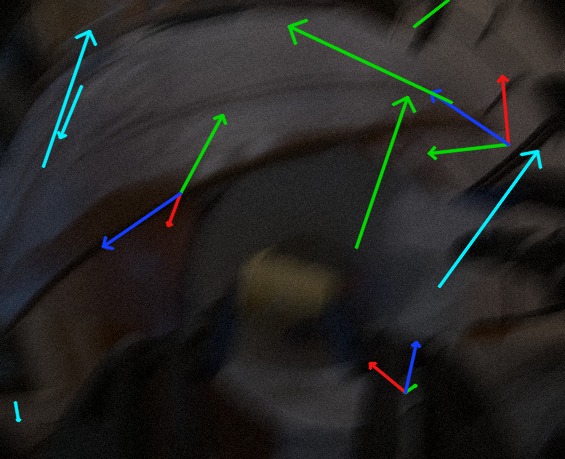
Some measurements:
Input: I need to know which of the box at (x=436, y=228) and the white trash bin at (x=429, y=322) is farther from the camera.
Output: white trash bin
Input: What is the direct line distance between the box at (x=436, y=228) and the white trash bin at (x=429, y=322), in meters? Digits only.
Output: 0.16
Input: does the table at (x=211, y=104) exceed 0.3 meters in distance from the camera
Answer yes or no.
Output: No
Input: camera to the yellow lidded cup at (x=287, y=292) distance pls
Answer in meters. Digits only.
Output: 0.10
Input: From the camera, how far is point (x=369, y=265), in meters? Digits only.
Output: 0.33
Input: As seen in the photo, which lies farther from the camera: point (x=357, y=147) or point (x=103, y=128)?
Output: point (x=357, y=147)
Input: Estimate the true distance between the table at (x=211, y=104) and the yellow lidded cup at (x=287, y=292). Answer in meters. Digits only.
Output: 0.12
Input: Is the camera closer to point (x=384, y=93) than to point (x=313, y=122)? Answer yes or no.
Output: No
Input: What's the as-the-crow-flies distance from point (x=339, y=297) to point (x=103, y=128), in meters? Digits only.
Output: 0.19
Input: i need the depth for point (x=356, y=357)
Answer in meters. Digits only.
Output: 0.06
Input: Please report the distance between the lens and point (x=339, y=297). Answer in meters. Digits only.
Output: 0.10
